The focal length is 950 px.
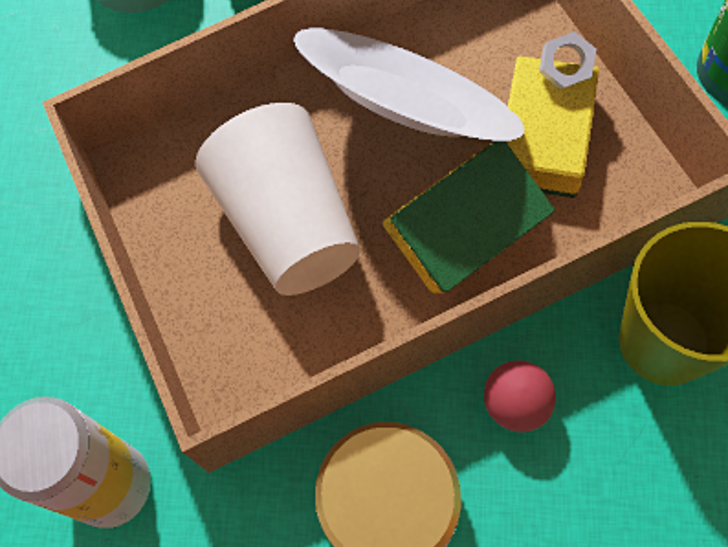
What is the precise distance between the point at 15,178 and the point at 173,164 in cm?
12.1

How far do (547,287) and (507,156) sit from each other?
0.277ft

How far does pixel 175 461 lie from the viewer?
2.002ft

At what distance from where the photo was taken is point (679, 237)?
1.806 ft

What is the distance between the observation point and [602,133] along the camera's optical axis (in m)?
0.67

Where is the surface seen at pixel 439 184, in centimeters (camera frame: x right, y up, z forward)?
(4.7, 5.5, 59.2)

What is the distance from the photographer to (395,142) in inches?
26.76

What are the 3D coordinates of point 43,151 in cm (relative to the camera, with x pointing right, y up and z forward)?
(-24.2, 9.2, 69.6)

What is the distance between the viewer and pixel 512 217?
0.60 metres

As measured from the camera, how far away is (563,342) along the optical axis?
2.053 ft

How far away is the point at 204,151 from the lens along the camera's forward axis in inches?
23.89

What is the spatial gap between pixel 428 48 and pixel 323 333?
23.3 centimetres

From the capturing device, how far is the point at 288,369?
62.5 cm

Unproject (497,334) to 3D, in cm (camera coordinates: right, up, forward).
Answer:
(8.7, -3.9, 62.9)

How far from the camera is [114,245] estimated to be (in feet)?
2.00
